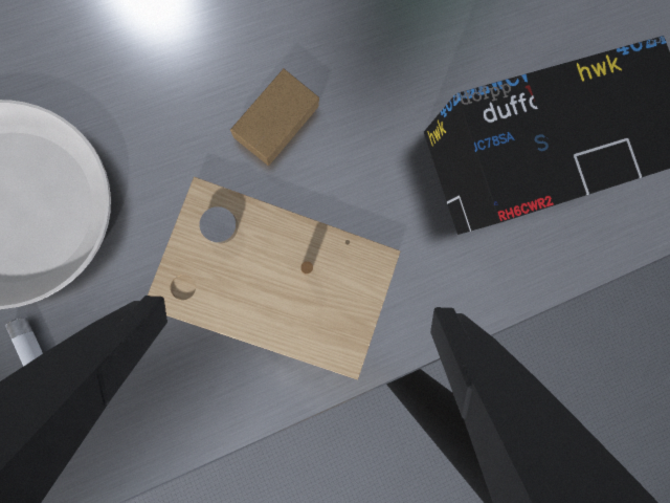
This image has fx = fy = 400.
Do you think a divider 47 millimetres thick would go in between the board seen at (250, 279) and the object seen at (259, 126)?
No
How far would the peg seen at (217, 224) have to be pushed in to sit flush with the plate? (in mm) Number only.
12
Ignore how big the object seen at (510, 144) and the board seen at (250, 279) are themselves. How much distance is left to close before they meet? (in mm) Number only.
59
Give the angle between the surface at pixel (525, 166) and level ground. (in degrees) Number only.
0
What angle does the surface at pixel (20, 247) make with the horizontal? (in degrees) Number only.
0
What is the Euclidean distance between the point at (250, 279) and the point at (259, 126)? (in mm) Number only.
128
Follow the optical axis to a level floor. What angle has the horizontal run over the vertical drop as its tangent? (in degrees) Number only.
6
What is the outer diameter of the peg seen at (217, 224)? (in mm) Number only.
28
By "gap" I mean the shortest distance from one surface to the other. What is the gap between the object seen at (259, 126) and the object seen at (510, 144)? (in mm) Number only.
99
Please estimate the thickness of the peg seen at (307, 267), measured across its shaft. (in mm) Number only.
10
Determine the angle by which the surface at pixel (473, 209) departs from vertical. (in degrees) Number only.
0
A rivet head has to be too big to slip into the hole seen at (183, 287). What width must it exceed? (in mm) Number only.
20
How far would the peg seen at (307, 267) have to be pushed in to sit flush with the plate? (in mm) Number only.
23
